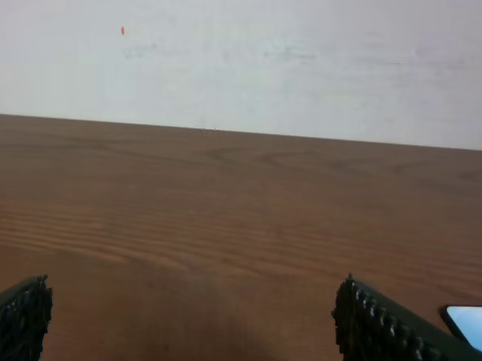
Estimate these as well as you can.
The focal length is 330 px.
- To aim at the phone at (480, 324), where should the TCP go, across and up or down?
- right 235 millimeters, then down 152 millimeters
- What's the approach distance from the fingertips to the phone at (480, 324)?
- roughly 118 millimeters
